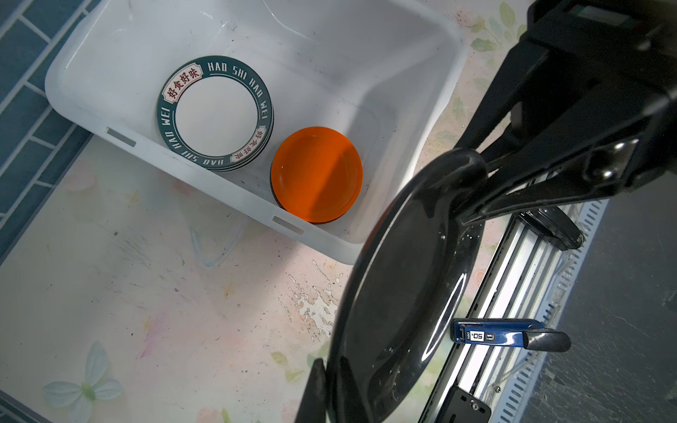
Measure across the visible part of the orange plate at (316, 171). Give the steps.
Actual size: about 15.0 cm
Opposite edges: (275, 153), (358, 194)
Size in the image = sqrt((358 - 275)^2 + (194 - 153)^2) = 93 px
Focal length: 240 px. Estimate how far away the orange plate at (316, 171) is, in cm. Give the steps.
Depth = focal length * actual size / size in the image = 240 * 15.0 / 93 = 38.7 cm
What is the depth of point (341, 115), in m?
0.432
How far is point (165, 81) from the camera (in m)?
0.384
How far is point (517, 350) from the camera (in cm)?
40.6
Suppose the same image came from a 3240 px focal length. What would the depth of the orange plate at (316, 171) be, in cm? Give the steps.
Depth = focal length * actual size / size in the image = 3240 * 15.0 / 93 = 522.6 cm
